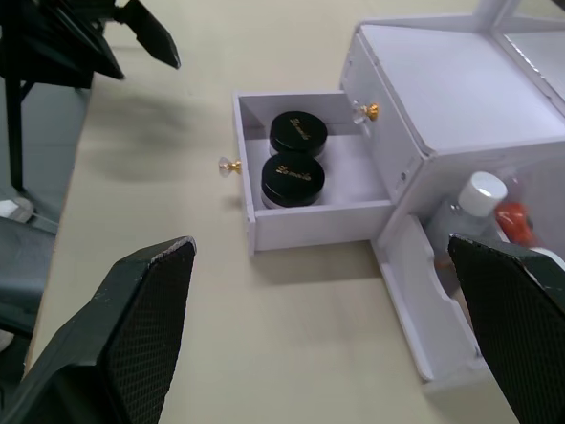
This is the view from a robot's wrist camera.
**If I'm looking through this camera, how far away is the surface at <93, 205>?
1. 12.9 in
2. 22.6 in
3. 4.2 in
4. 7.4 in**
1.

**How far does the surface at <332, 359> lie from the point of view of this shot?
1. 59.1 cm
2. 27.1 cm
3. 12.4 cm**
2.

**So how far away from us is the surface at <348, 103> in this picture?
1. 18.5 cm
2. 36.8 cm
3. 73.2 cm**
2.

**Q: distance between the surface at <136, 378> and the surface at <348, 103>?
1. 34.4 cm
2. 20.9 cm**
1.

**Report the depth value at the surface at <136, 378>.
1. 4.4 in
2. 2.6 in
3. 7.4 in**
2.

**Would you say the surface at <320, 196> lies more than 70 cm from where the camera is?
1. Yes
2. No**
2.

